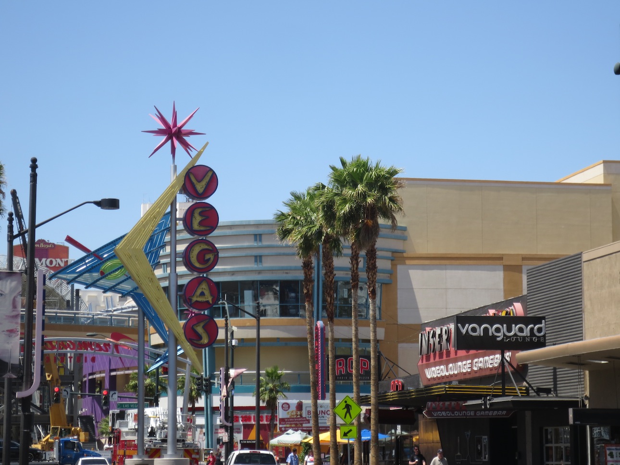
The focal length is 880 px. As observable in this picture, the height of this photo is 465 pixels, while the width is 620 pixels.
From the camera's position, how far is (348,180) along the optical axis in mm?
34438

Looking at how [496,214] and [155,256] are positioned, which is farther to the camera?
[496,214]

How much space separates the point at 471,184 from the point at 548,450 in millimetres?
41409

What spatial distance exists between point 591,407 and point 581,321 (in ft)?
7.91

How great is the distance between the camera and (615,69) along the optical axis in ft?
50.1

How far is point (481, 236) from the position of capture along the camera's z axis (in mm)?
66688

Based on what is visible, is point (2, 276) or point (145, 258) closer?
point (2, 276)

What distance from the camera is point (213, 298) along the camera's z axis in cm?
3234

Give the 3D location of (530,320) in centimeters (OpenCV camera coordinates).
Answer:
(669, 267, 2653)

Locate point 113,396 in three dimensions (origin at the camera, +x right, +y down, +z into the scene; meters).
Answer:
(-12.66, 10.55, 56.47)

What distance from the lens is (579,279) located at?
24.8 meters

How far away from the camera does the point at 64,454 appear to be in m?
46.8

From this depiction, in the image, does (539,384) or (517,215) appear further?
(517,215)

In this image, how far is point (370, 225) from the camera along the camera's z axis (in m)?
33.8

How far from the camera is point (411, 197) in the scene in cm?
6644

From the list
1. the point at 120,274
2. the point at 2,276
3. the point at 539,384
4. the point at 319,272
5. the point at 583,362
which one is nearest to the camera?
the point at 2,276

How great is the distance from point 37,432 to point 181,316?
13.8 meters

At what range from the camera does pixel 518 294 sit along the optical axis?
64.1m

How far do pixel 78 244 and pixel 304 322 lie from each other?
31760 millimetres

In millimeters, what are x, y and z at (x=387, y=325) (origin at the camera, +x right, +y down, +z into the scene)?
(5696, 6867, 64688)

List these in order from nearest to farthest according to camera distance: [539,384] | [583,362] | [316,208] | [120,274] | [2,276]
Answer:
1. [2,276]
2. [583,362]
3. [539,384]
4. [120,274]
5. [316,208]

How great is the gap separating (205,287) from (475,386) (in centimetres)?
1063

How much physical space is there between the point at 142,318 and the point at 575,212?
43.8 meters
